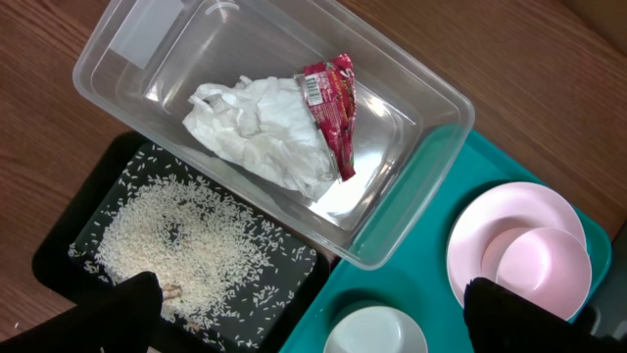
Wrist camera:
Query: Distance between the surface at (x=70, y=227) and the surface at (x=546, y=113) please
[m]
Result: 0.599 m
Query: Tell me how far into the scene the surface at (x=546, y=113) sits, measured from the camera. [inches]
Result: 16.3 in, roughly.
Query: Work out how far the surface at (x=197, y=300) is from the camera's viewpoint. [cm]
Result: The camera is 37.7 cm from the surface at (x=197, y=300).
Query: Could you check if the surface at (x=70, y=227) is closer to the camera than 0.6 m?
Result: Yes
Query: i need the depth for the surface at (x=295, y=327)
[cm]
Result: Somewhere near 37.6 cm.
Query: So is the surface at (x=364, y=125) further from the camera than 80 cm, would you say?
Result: No
